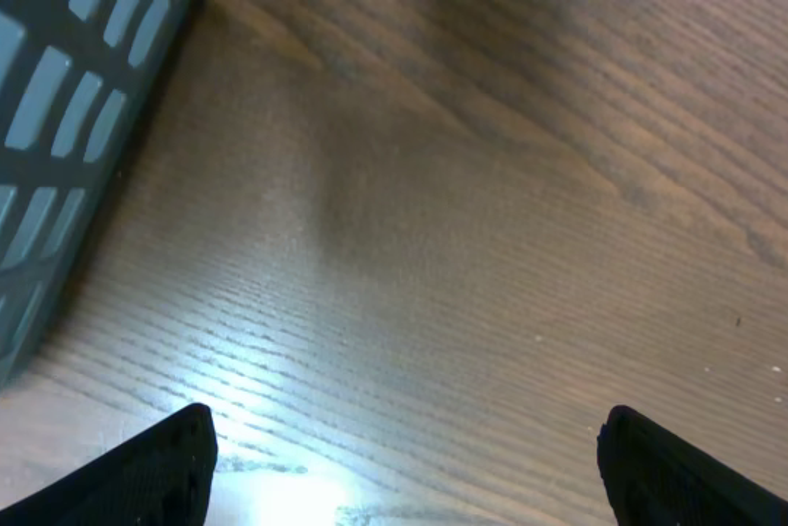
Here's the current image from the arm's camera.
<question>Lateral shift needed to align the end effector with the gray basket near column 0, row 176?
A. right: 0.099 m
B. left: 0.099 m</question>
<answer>B.</answer>
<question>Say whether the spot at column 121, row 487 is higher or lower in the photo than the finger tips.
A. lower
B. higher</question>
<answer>A.</answer>
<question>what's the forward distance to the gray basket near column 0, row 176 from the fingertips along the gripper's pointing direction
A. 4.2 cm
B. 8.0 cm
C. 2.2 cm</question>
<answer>A.</answer>
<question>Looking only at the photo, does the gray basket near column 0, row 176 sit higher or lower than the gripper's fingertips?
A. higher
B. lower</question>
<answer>A.</answer>
